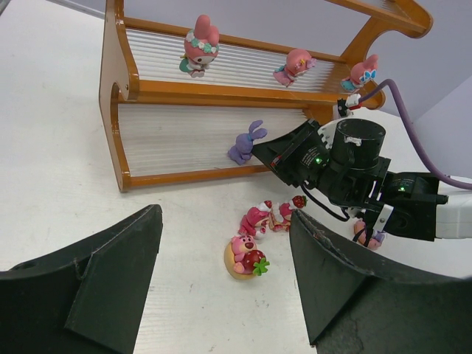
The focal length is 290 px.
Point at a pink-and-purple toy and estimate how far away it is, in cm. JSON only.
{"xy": [200, 43], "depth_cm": 33.8}
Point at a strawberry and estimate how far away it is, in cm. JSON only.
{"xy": [299, 200], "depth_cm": 45.9}
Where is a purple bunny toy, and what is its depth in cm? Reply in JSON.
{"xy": [240, 154], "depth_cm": 53.1}
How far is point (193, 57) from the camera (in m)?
0.350
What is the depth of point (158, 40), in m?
0.394
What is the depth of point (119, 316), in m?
0.097
